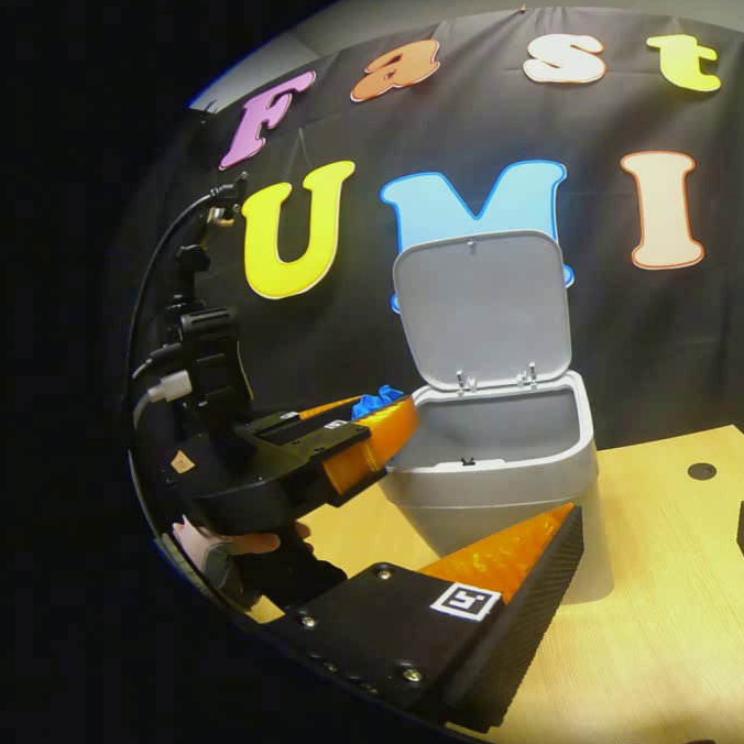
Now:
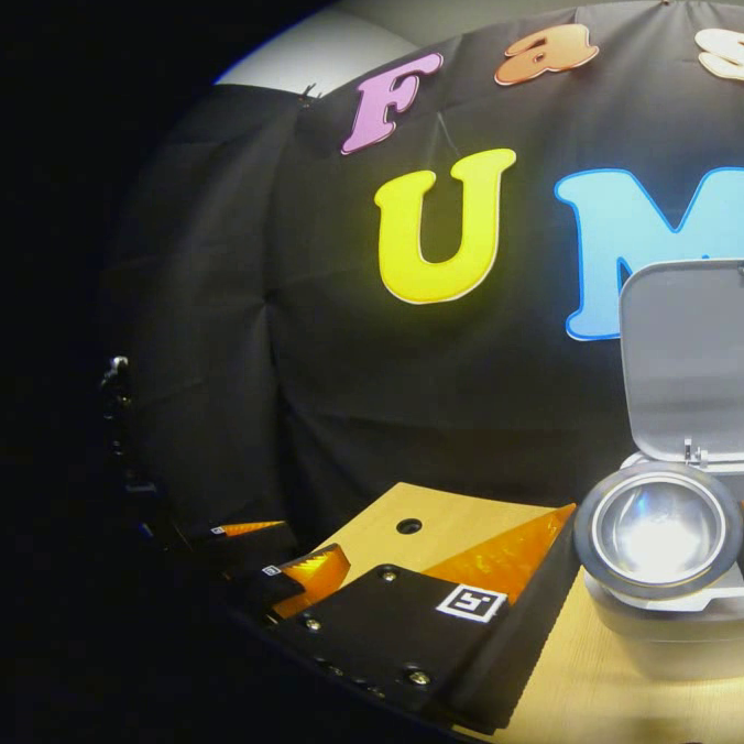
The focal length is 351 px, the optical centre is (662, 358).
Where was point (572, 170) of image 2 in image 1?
[398, 175]
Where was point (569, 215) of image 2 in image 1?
[392, 213]
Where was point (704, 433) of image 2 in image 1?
[474, 368]
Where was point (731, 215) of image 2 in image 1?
[525, 200]
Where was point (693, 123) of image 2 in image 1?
[504, 125]
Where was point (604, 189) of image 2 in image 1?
[420, 189]
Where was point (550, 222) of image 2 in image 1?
[378, 221]
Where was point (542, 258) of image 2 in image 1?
[378, 252]
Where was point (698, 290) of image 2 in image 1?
[445, 263]
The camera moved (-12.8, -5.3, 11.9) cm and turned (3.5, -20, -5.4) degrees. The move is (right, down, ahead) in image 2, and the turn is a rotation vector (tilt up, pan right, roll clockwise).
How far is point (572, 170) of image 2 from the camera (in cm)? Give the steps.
In image 1: (398, 175)
Lens distortion: too large to triangulate
Depth by eye ≈ 48.5 cm
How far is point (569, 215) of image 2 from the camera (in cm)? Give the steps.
In image 1: (392, 213)
Lens distortion: too large to triangulate
Depth by eye ≈ 49.9 cm
